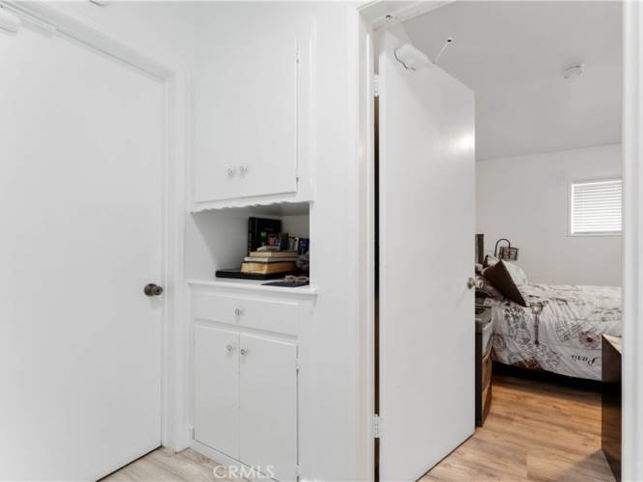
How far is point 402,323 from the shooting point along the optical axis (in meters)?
1.45

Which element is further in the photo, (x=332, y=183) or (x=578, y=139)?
(x=578, y=139)

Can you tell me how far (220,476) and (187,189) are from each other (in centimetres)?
140

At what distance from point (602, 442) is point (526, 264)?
3469mm

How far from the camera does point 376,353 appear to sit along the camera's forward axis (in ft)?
4.65

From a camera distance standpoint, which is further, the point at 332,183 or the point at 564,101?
the point at 564,101

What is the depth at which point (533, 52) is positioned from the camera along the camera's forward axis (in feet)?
7.16

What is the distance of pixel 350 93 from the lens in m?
1.31

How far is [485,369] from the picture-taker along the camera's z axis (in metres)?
2.09

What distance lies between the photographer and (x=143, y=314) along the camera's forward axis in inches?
69.5

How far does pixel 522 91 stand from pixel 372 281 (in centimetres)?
248

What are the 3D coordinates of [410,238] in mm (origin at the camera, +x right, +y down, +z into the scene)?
(394, -10, 1486)

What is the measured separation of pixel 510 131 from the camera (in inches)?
151

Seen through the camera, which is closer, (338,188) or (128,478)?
(338,188)

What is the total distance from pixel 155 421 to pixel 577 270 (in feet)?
16.6

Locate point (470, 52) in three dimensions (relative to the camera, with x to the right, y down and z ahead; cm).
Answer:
(100, -126, 222)

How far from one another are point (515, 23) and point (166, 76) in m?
1.96

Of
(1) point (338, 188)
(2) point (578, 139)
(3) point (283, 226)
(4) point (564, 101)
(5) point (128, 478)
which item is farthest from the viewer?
(2) point (578, 139)

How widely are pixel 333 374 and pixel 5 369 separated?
48.5 inches

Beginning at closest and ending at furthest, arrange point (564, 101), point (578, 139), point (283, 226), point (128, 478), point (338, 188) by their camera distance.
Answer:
point (338, 188)
point (128, 478)
point (283, 226)
point (564, 101)
point (578, 139)

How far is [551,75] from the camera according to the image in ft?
8.19

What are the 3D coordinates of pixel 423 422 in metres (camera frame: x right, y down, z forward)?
(0.48, 0.84, 1.56)

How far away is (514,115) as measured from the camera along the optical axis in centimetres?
333
